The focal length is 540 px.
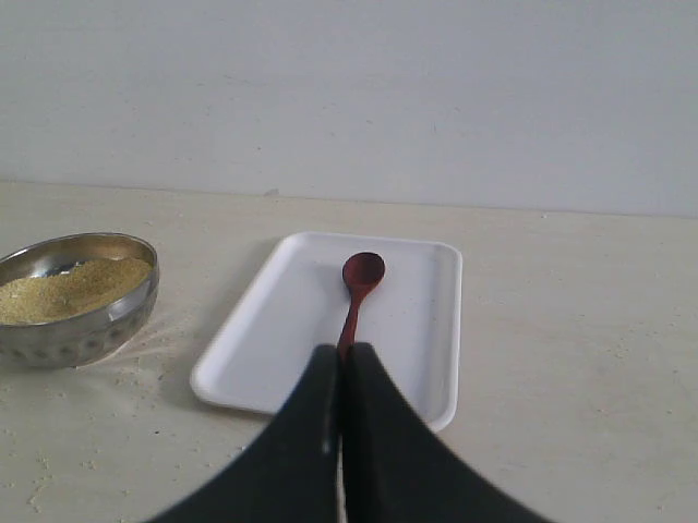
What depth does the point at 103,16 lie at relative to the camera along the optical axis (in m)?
0.634

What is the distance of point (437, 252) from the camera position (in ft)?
1.896

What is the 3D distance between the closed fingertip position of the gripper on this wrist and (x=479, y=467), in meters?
0.263

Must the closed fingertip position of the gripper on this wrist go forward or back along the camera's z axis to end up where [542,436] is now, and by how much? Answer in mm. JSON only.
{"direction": "forward", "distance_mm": 244}

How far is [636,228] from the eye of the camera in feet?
2.083

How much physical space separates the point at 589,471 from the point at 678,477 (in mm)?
53

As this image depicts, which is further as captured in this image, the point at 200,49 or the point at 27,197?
the point at 27,197

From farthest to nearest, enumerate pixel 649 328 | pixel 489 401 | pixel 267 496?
pixel 649 328 > pixel 489 401 > pixel 267 496

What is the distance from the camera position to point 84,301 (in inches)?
18.07

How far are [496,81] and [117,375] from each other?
48.1 cm

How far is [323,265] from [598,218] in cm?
34.6

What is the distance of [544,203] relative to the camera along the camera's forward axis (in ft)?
2.194

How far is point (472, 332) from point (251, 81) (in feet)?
1.302

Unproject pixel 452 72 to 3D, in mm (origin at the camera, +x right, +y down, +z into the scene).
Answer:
(118, -186, 605)

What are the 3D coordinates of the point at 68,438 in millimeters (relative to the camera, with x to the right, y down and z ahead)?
(-188, 136, 368)

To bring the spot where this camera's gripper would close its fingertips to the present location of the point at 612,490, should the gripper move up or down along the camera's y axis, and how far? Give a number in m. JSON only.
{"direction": "down", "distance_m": 0.120}

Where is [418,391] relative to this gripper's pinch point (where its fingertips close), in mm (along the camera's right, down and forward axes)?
(54, 83, 282)

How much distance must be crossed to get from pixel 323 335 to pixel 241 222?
0.806 ft

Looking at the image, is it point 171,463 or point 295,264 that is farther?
point 295,264

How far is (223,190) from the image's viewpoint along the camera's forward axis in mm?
731

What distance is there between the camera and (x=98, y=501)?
325mm

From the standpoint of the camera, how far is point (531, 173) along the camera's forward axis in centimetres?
65.1

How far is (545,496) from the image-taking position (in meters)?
0.325

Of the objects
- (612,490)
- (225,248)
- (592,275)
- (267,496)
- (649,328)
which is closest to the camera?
(267,496)

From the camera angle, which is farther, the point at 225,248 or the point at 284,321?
the point at 225,248

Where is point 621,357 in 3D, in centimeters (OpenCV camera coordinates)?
(21.9, 9.6, 43.3)

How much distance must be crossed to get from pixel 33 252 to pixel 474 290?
399 millimetres
